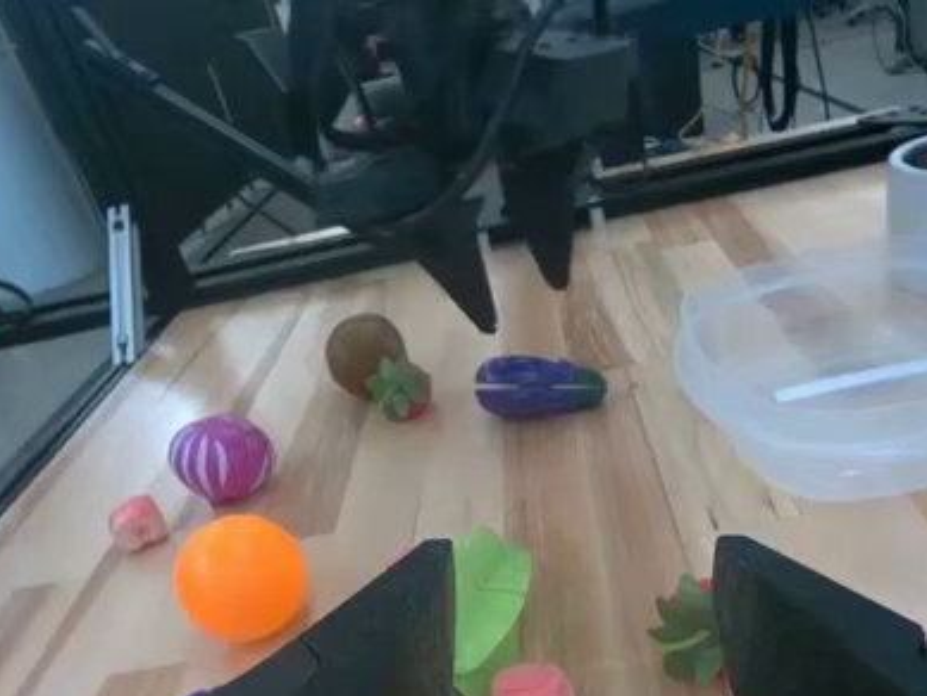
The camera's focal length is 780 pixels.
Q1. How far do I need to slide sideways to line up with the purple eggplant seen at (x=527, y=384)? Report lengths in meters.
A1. left by 0.003

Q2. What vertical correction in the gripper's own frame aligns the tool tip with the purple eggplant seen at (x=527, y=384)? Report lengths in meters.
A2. down by 0.070

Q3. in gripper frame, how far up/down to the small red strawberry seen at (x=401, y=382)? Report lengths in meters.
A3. down by 0.077

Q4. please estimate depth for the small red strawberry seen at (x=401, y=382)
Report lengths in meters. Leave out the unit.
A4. 0.460

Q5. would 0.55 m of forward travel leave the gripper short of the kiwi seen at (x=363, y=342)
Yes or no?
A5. no

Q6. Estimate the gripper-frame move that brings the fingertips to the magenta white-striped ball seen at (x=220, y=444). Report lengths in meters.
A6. left by 0.166 / down by 0.092 / forward by 0.284

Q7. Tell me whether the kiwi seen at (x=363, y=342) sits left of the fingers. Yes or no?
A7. yes

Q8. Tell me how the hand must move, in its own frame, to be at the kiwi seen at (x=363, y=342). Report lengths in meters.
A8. left by 0.106 / down by 0.061 / forward by 0.382

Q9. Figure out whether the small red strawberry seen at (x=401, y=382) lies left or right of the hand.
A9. left

